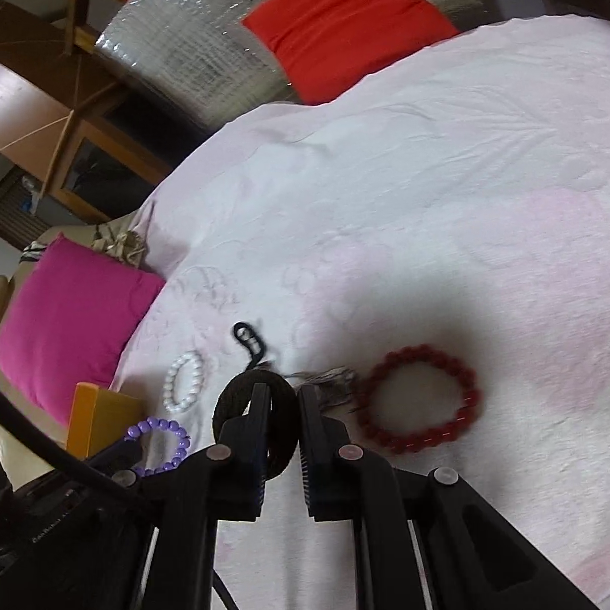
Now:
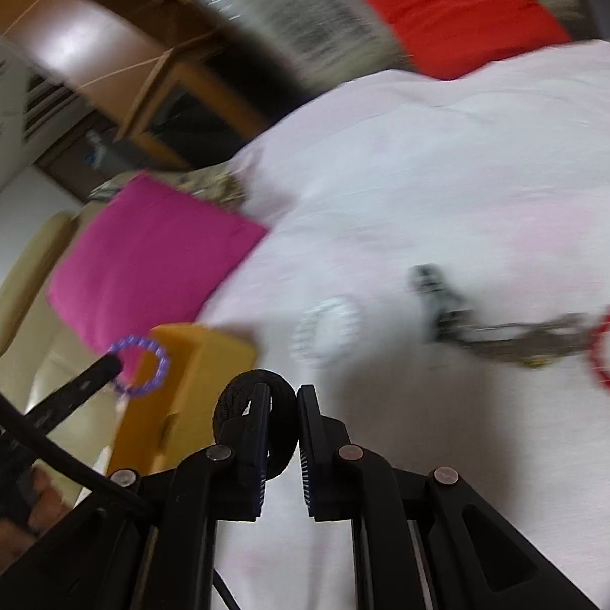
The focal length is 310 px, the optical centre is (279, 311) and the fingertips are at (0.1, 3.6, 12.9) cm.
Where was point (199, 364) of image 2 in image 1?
[93, 420]
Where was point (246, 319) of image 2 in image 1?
[141, 371]
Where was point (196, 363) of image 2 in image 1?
[92, 419]
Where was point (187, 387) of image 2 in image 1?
[89, 440]
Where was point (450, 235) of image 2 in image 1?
[267, 289]
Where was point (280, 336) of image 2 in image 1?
[158, 386]
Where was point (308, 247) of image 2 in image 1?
[181, 302]
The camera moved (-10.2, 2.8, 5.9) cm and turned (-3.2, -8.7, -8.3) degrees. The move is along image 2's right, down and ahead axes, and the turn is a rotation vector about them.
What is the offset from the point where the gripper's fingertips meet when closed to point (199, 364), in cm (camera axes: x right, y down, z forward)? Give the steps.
Same point in image 1: (93, 420)
Lens distortion: too large to triangulate
Estimated depth: about 26.6 cm
Right of the camera: about -7.1 cm
Down from the camera: about 4.7 cm
From the fingertips = (right, down, depth) - fingertips = (-7.1, 4.7, 26.6) - (0.1, 3.6, 12.9) = (-7.2, 1.1, 13.7) cm
Between the fingers? no
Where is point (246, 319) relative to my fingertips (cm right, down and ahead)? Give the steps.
Same point in image 1: (141, 371)
Lens distortion: too large to triangulate
Estimated depth: about 38.2 cm
Right of the camera = (x - centre x) * depth / focal length = (246 - 279) * 38.2 / 310 = -4.1 cm
Down from the camera = (y - centre y) * depth / focal length = (319 - 311) * 38.2 / 310 = 1.0 cm
From the fingertips = (right, down, depth) - fingertips = (-4.1, 1.0, 38.2) - (0.1, 3.6, 12.9) = (-4.2, -2.6, 25.3) cm
Between the fingers? no
